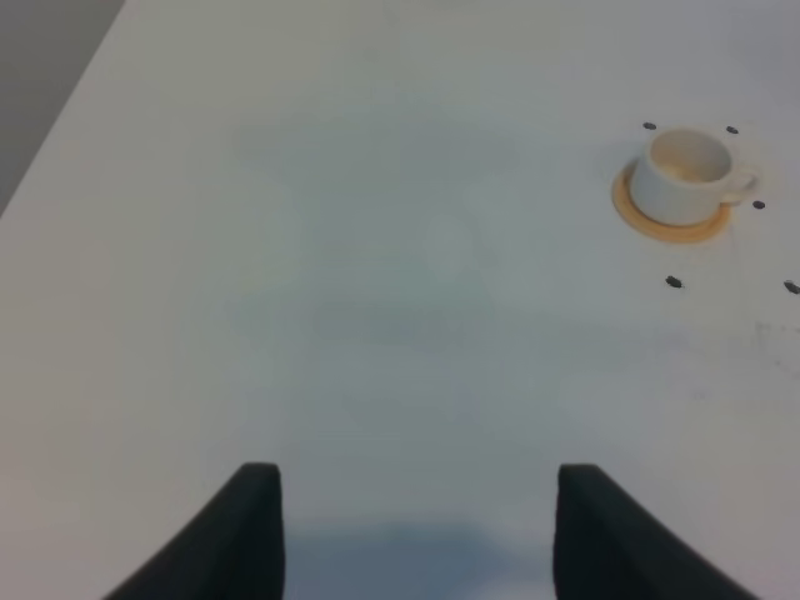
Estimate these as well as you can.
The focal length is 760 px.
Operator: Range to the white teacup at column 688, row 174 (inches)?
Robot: 17.8 in
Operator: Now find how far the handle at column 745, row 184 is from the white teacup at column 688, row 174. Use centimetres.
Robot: 4.0 cm
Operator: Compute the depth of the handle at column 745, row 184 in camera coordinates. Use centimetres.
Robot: 46.3 cm
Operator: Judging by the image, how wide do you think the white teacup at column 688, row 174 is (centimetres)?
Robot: 5.3 cm
